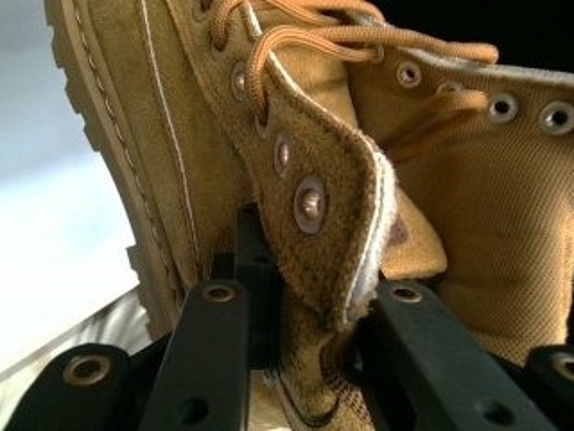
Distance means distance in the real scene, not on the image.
What's the distance between the point at 76,252 and the point at 31,374? 10.0 centimeters or so.
which one closer to camera, the point at 262,313 or the point at 31,374? The nearer one is the point at 262,313.
What is the direct line distance between the point at 262,313 and the point at 271,277? ~0.8 centimeters
Estimate the camera's range to the point at 29,78. 28.5 centimeters.
So is the point at 0,162 further from the camera than 12 centimeters, would you say? Write 1 for yes and 0 for no. 1
Estimate, in the real 3D scene, the distance from the point at 0,162 to the point at 29,78. My estimate is 7.1 centimeters.
depth from camera for the point at 76,252 31.3 centimeters.
Which of the point at 271,277 or the point at 63,282 is the shorter distance from the camera? The point at 271,277.
